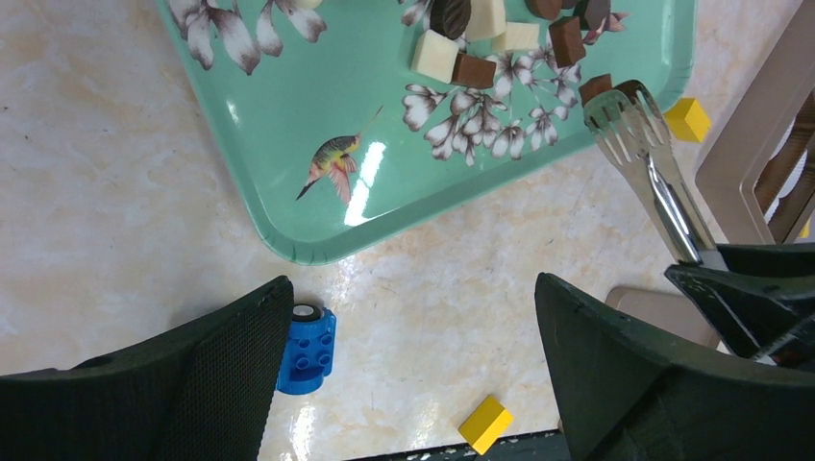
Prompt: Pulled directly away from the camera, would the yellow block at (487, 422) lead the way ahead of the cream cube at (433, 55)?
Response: Yes.

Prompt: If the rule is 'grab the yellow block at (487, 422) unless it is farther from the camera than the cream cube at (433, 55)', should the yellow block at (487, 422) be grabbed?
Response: No.

